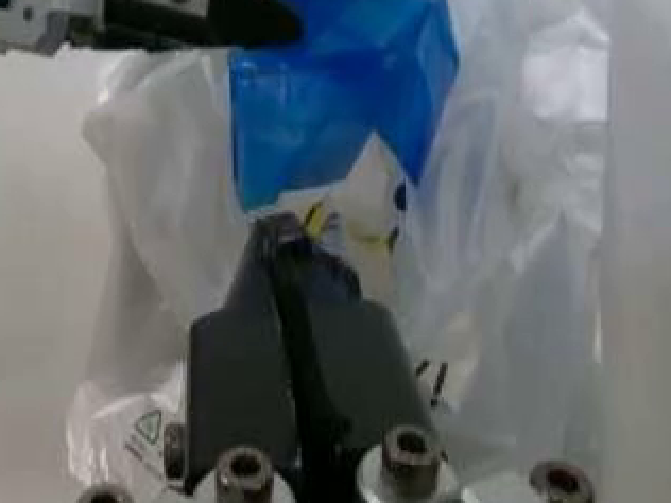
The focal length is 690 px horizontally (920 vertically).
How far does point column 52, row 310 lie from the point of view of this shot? From the viewpoint of this photo, point column 52, row 310 is 54.3 cm away.
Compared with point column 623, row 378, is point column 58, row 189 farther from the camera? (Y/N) Y
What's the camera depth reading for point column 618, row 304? The depth of point column 618, row 304 is 43.7 cm.
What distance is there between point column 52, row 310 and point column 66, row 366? A string stretched from point column 52, row 310 to point column 66, row 366 would measure 3.7 cm.
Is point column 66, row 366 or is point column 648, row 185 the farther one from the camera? Of point column 66, row 366 and point column 648, row 185, the camera is farther from point column 66, row 366.
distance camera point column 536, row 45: From the look of it, point column 536, row 45 is 38.4 cm from the camera.
